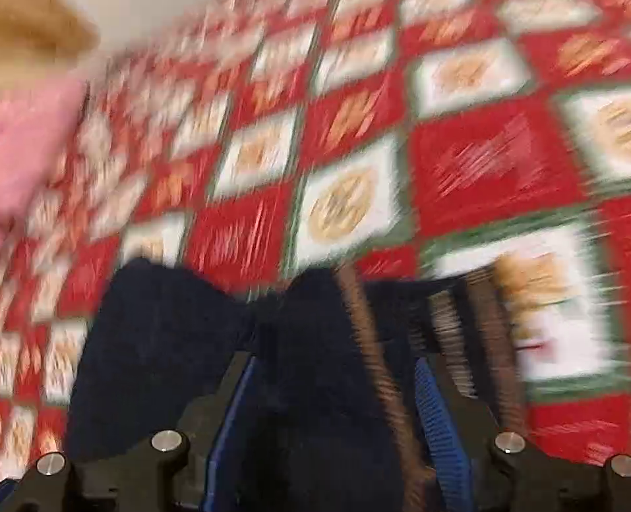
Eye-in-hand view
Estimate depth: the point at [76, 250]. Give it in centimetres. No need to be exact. around 44 cm
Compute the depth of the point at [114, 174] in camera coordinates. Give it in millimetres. around 520 mm
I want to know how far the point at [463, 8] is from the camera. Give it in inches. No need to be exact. around 13 in
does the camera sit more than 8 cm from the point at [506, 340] yes
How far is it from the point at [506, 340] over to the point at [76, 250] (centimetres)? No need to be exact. around 47 cm
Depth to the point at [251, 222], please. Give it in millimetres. around 310 mm
